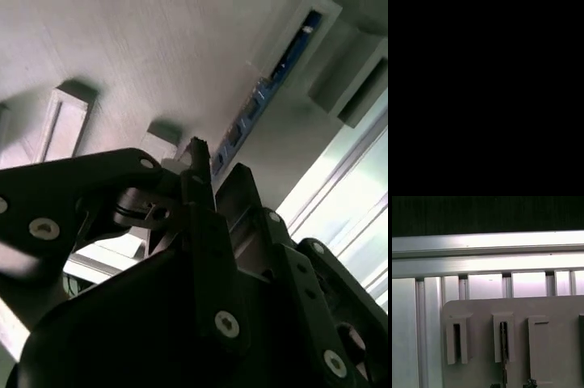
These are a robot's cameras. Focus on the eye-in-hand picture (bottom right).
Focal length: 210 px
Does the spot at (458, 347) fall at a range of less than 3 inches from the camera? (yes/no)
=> no
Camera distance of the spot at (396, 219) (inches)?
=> 40.9 inches
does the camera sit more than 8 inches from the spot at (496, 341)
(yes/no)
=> no
